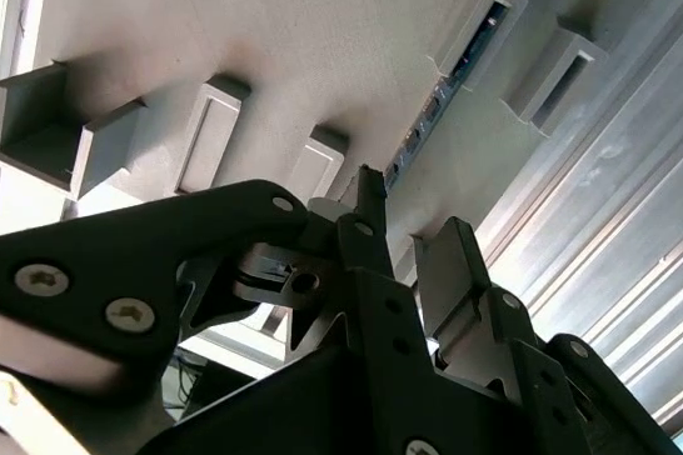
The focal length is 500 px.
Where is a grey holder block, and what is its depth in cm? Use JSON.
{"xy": [557, 80], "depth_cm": 18.3}
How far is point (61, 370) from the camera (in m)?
0.066
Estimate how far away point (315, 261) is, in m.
0.110
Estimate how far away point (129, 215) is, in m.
0.087
